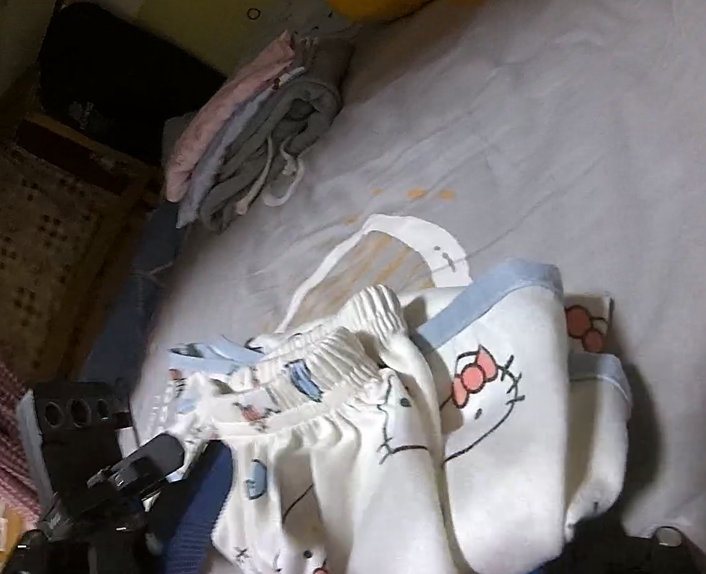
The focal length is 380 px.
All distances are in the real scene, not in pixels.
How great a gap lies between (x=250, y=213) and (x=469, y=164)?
0.36 metres

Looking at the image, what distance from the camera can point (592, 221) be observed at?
0.338ft

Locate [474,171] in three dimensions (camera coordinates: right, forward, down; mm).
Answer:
(55, 162, -54)

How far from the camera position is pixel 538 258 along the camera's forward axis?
0.12 m

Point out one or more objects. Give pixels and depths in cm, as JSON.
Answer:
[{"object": "bed", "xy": [625, 145], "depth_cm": 10.1}]

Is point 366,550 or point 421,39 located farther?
point 421,39

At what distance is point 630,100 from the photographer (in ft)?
0.34

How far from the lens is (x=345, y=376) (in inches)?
4.32

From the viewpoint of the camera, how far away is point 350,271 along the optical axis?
0.677 ft

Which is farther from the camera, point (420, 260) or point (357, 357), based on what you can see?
point (420, 260)

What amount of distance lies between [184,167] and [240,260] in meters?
0.21

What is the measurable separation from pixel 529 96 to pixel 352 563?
0.20 metres

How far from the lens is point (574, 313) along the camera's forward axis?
0.09m

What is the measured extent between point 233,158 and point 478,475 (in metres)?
0.49

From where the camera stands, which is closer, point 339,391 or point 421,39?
point 339,391

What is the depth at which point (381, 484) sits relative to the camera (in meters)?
0.09

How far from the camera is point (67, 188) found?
1.05m

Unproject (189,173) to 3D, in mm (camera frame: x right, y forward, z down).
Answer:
(-235, 504, -173)
